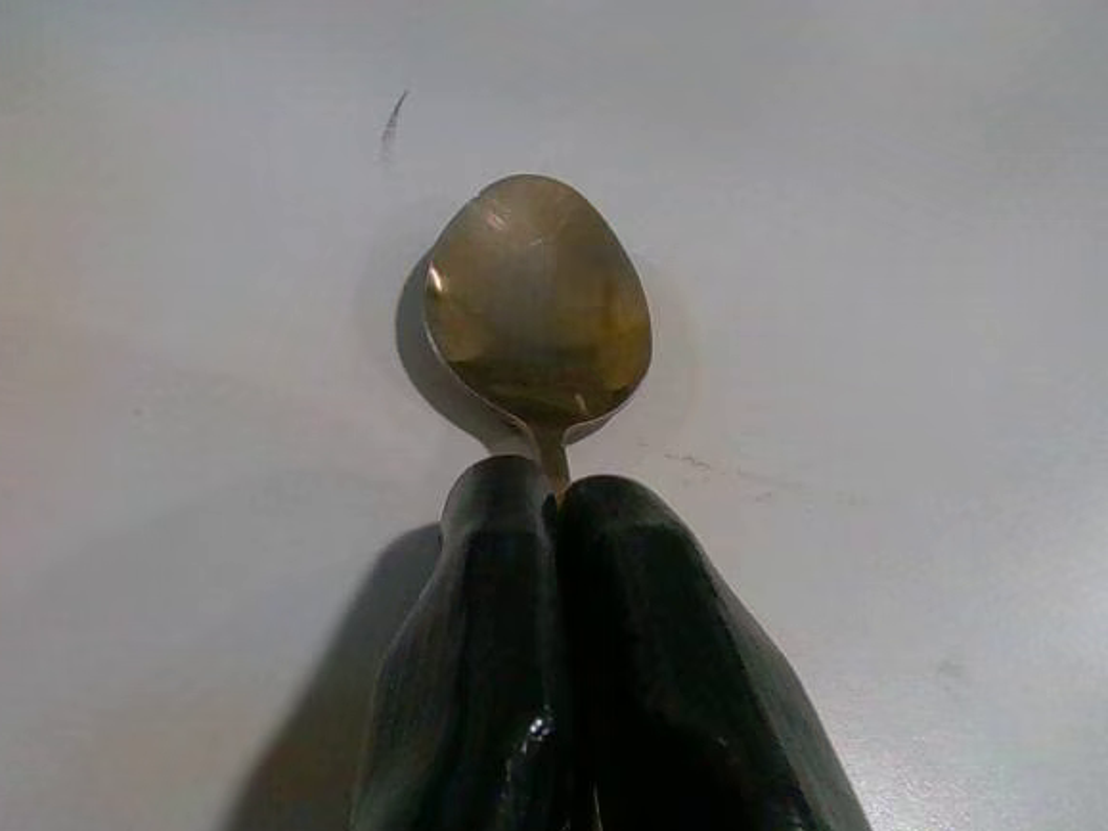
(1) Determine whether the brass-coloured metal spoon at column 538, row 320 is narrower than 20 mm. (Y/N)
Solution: N
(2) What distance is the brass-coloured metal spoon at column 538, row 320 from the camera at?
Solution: About 123 mm from the camera.
